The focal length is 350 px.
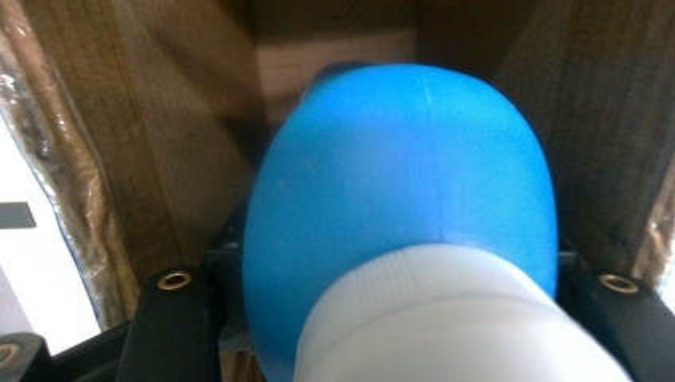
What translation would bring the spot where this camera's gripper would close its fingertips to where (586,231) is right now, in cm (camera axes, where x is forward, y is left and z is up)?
(-4.8, -3.8, 0.0)

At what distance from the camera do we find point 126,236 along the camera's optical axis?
6.1 centimetres

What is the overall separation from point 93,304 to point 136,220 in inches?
0.62

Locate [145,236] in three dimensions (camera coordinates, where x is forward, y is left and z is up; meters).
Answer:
(0.063, 0.035, -0.008)

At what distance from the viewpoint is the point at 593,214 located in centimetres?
6.7

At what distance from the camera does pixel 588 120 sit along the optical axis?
0.224 ft

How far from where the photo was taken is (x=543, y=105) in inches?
3.24

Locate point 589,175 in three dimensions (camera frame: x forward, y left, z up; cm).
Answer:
(6.9, -5.1, 0.3)

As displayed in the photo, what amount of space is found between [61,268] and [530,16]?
33.1 centimetres

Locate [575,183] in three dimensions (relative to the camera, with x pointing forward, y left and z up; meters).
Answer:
(0.073, -0.051, 0.002)

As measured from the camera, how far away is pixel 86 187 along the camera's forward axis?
0.054 m

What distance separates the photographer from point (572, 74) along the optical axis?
0.072 metres

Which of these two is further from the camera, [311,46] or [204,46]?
[311,46]

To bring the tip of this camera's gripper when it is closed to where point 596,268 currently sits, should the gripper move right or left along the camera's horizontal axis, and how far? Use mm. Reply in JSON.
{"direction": "right", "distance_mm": 37}

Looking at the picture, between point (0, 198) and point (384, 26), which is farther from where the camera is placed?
point (0, 198)

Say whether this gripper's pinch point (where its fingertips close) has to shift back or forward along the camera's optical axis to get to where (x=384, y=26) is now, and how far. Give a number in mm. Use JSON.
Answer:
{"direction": "forward", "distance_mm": 78}

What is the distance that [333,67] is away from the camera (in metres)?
0.193

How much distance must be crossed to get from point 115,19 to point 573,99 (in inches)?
3.63

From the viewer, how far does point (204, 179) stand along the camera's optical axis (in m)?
0.092

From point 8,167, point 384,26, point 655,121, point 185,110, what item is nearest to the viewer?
point 655,121

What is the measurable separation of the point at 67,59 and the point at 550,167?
0.316 feet

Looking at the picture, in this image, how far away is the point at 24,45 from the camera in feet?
0.148

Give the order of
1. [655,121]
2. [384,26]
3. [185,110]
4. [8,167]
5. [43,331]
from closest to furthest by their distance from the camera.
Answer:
[655,121]
[185,110]
[384,26]
[8,167]
[43,331]

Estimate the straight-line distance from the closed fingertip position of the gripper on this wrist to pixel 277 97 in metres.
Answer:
0.119

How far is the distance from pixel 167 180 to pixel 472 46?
100mm

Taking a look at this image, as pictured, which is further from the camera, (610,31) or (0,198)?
(0,198)
